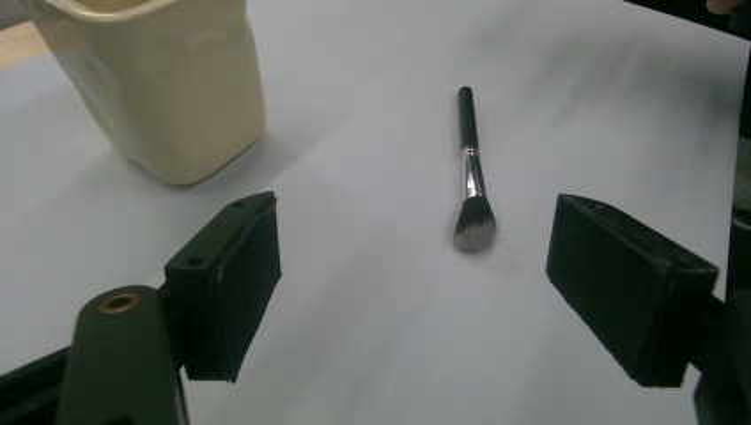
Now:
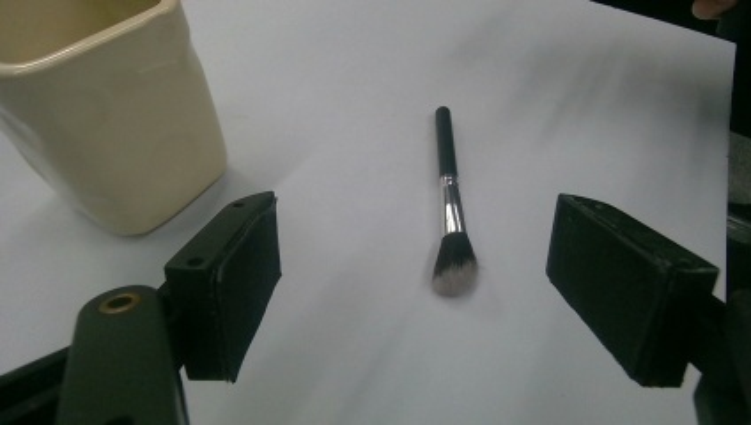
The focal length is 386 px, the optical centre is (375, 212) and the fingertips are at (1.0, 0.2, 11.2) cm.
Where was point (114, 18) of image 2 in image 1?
out of view
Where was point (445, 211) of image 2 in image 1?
[466, 178]
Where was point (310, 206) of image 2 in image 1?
[342, 169]
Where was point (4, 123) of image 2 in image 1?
[85, 67]
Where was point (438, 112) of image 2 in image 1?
[461, 91]
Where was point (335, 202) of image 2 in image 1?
[364, 167]
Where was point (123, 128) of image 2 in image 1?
[185, 83]
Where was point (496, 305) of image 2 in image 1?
[512, 263]
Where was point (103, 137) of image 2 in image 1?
[169, 89]
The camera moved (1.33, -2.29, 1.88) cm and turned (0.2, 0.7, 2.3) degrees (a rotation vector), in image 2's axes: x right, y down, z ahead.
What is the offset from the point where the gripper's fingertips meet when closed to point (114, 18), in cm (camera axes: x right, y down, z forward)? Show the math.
In image 1: out of view, so can't triangulate
Estimated depth: about 20.5 cm
Right of the camera: about -14.1 cm
Down from the camera: about -10.5 cm
From the fingertips = (right, down, depth) - fingertips = (-14.1, -10.5, 20.5) - (1.0, 0.2, 11.2) = (-15.1, -10.7, 9.3) cm
Between the fingers? no
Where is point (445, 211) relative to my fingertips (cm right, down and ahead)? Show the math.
In image 1: (466, 178)
Lens distortion: small
Without the rotation = (466, 178) rotated by (-0.2, -0.7, -2.3) degrees = (460, 176)
Parallax in y = 176 - 211 = -35 px
Pixels from centre = 176 - 212 = -36 px
Depth = (focal length * move down - pixels from centre * move ahead) / parallax = (386 * (-2.29) - (-36) * 1.88) / (-35) = (-883.94 - (-67.68)) / (-35) = -816.26 / (-35) = 23.3 cm
Right of the camera = (x - centre x) * depth / focal length = (445 - 375) * 23.3 / 386 = 4.2 cm
Down from the camera = (y - centre y) * depth / focal length = (211 - 212) * 23.3 / 386 = -0.1 cm
From the fingertips = (right, down, depth) - fingertips = (4.2, -0.1, 23.3) - (1.0, 0.2, 11.2) = (3.2, -0.3, 12.1) cm
Between the fingers? no
